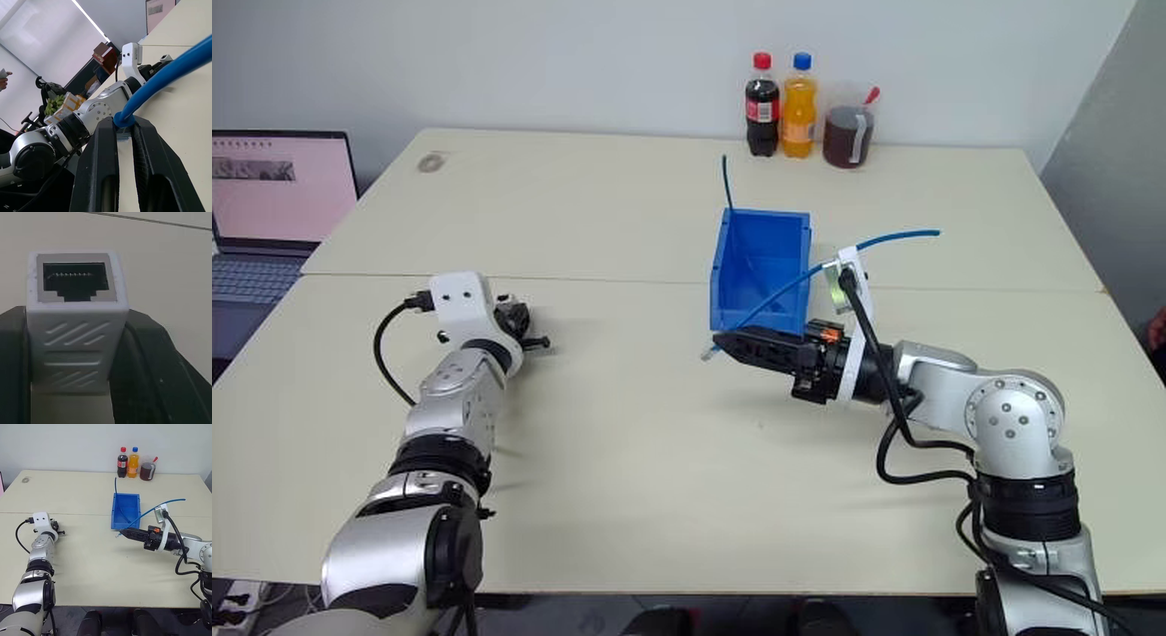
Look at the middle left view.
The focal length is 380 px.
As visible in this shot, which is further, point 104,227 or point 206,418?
point 104,227

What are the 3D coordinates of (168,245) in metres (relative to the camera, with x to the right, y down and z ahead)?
(0.022, -0.027, 0.141)

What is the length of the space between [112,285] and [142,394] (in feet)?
0.08

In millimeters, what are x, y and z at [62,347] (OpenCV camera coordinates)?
(-10, 6, 83)

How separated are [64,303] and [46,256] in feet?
0.05

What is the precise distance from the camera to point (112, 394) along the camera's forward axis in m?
0.09

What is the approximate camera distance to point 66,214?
0.14 m

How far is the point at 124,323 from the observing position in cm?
8.1

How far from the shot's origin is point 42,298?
0.08m

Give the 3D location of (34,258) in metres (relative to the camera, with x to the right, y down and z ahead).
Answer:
(-0.016, -0.013, 0.084)

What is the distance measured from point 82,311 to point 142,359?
0.01m

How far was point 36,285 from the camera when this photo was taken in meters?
0.08

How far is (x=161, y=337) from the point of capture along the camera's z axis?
79mm

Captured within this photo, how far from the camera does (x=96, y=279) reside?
82mm

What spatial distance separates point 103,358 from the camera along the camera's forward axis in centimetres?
8.8

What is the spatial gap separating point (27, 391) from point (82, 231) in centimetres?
8.5

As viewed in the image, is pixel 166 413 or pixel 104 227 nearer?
pixel 166 413

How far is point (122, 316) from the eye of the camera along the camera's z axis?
79 mm

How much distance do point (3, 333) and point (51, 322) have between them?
1.0 cm
